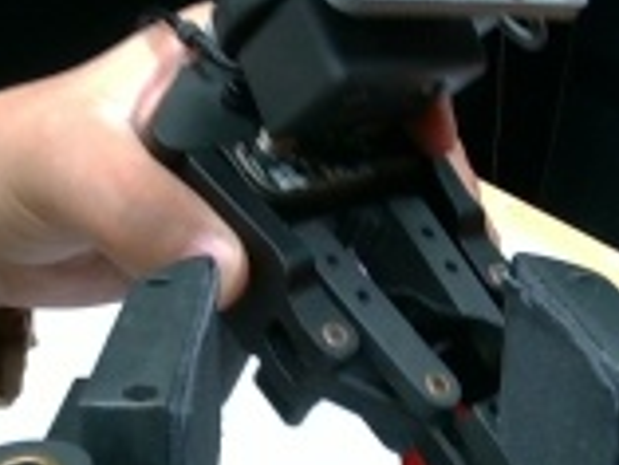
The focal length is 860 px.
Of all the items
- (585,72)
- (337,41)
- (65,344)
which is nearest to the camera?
(337,41)

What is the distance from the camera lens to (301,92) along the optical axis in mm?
167

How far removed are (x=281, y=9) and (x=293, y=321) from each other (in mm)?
60

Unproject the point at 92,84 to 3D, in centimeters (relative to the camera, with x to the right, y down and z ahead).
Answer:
(-4.9, -3.3, 19.5)

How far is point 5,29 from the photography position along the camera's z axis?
1025 mm

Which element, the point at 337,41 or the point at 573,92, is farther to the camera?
the point at 573,92

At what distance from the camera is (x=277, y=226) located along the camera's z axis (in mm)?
177

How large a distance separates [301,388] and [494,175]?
166.9 cm

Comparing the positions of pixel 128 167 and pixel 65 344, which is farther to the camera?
pixel 65 344

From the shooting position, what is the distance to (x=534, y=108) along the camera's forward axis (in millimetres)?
1734

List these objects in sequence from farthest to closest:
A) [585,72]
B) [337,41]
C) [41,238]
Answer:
[585,72] > [41,238] > [337,41]

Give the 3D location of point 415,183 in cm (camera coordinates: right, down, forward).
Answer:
(2.5, -1.2, 20.7)

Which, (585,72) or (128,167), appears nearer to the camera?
(128,167)

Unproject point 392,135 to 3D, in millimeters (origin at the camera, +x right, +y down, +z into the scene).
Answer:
(20, -23, 205)

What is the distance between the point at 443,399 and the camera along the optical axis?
0.546 ft

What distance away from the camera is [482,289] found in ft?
0.641

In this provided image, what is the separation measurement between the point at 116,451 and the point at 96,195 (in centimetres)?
11.7

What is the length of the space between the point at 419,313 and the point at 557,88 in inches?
64.32

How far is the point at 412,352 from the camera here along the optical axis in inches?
6.78

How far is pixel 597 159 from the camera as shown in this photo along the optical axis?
69.17 inches

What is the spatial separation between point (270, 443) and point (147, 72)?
0.275 metres

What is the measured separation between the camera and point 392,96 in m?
0.181

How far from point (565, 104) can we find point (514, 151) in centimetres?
13.7
